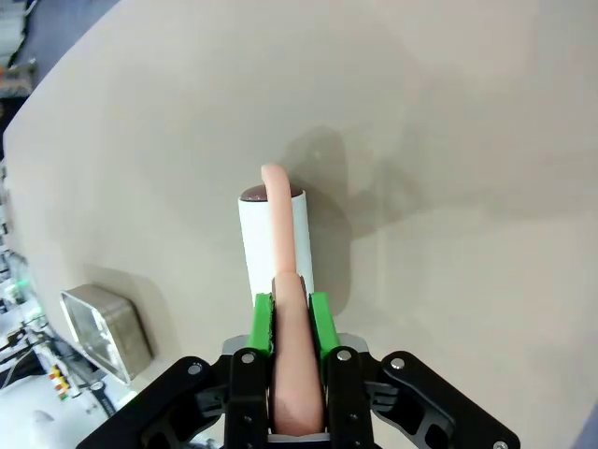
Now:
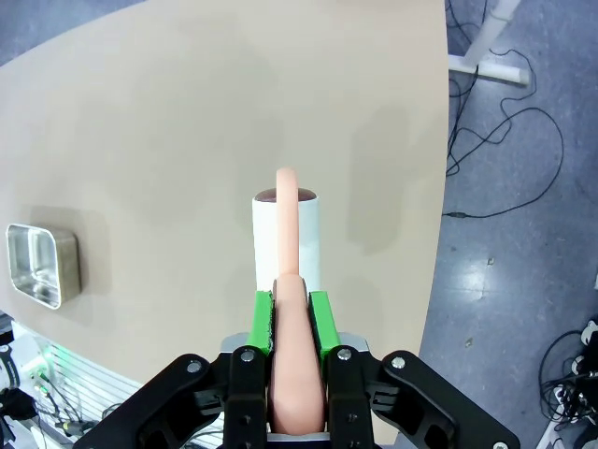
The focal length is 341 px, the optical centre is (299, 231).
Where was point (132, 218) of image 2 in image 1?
[187, 292]
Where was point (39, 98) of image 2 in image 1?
[59, 142]
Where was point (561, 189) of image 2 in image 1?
out of view
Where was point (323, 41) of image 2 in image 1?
out of view
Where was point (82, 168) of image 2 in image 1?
[119, 227]
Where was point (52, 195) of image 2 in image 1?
[99, 255]
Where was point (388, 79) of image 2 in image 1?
[553, 60]
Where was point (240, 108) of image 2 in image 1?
[301, 135]
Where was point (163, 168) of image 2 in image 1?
[209, 232]
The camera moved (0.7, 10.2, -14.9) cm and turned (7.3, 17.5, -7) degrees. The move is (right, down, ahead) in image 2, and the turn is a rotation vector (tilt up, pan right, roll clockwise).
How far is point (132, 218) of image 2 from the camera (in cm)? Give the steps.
In image 1: (187, 292)
Lens distortion: too large to triangulate
Depth by eye ~ 43.0 cm
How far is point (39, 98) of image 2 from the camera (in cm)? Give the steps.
In image 1: (59, 142)
Lens distortion: too large to triangulate
Depth by eye ~ 46.6 cm
